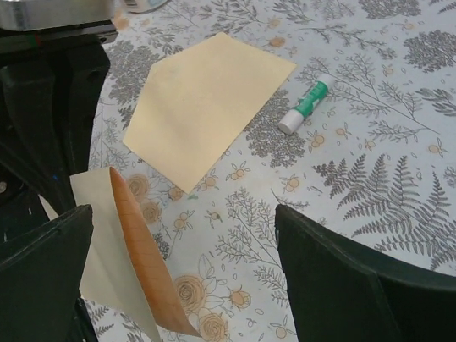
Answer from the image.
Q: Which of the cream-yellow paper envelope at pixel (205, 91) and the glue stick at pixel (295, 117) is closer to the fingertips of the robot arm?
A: the glue stick
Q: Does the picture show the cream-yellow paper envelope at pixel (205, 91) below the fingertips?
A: no
